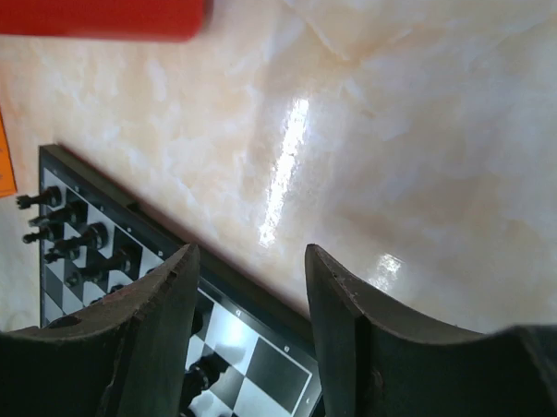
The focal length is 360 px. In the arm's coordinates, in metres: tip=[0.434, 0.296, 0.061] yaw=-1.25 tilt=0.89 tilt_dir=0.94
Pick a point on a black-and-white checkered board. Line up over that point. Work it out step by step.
Black-and-white checkered board: pixel (268, 382)
Spot straight below the gripper: (298, 232)
Gap right in the image ≈ -0.009 m
Gap up in the image ≈ -0.082 m
Image right, in the arm's axes = (cos(yaw), sin(yaw)) = (cos(-1.25), sin(-1.25)) = (0.315, -0.949)
Image up, in the arm's axes = (-sin(yaw), cos(yaw)) = (0.949, 0.315)
Move = gap right * image right + gap up * image up = -0.009 * (0.315, -0.949) + (-0.082) * (0.949, 0.315) = (-0.081, -0.017) m
Goal = tip + move = (0.434, 0.296) + (-0.081, -0.017) = (0.353, 0.279) m
Length of the move = sqrt((-0.081)^2 + (-0.017)^2) = 0.083 m
Lined up before the move (within 0.02 m)? 0.083 >= 0.02, so no
